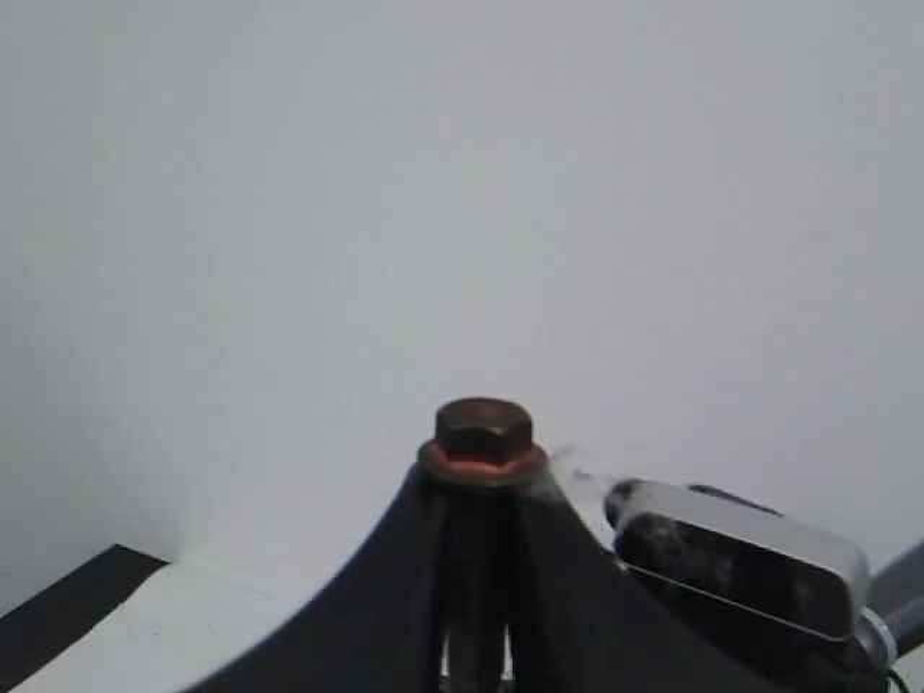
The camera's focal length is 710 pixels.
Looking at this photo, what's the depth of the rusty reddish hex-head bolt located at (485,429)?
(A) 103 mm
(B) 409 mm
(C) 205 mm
(A)
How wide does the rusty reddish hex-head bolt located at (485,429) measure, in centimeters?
1.5 cm
